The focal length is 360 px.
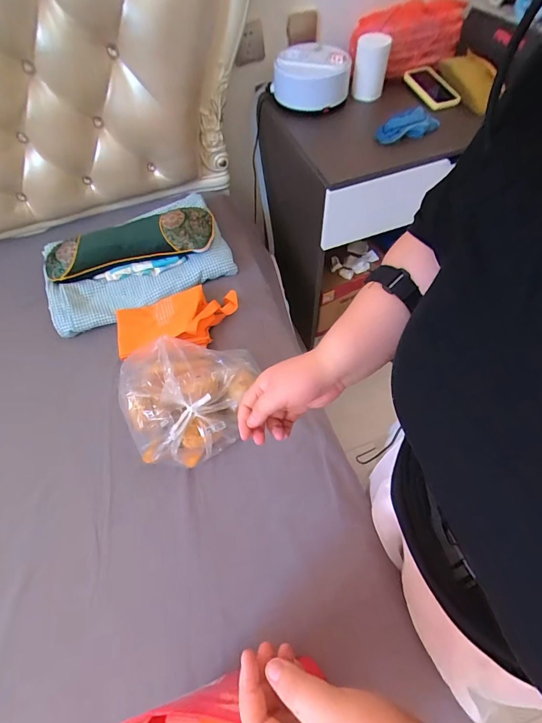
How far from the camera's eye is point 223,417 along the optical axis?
0.720 m

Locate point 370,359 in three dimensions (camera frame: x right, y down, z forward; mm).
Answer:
(102, -2, 367)

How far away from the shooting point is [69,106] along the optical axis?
2.650 ft

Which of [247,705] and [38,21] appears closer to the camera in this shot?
[247,705]

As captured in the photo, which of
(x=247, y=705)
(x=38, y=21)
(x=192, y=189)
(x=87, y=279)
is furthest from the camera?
(x=192, y=189)

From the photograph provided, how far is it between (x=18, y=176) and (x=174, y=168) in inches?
15.28

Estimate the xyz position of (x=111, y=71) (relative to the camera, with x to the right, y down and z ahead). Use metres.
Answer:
(-0.343, -0.623, 0.774)

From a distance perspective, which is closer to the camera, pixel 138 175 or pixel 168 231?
pixel 168 231

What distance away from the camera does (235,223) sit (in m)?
1.259

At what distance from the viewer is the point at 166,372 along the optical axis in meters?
0.666

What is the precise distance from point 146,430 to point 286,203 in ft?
3.782

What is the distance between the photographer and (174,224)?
0.891 metres

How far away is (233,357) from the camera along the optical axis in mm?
760

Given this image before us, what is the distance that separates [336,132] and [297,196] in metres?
0.462

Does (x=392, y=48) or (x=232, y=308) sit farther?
(x=392, y=48)

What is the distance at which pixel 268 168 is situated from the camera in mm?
1314

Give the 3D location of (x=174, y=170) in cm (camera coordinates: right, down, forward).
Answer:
(-27.7, -54.9, 103.8)

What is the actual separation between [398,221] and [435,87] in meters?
0.487

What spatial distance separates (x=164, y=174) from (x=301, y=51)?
1.556 feet

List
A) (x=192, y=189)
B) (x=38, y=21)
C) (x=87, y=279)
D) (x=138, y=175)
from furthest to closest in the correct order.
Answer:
(x=192, y=189) > (x=138, y=175) > (x=87, y=279) > (x=38, y=21)

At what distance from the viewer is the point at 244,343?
2.951ft

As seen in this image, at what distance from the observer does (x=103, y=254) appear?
0.896m

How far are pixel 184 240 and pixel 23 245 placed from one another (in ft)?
1.742
